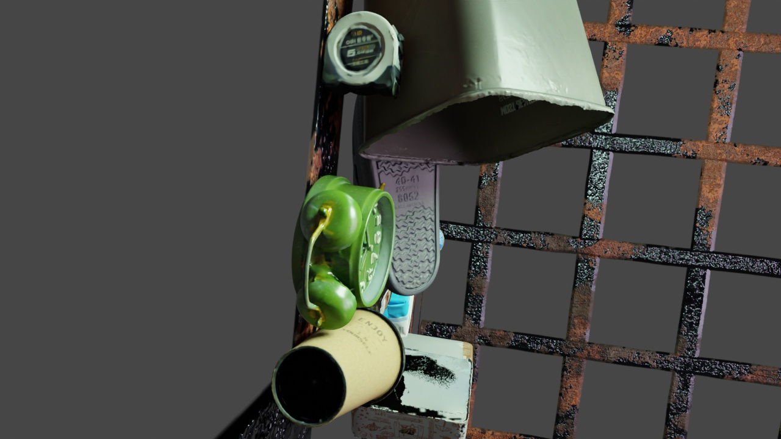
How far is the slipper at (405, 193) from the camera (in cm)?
64.5
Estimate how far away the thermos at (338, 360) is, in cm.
48.4
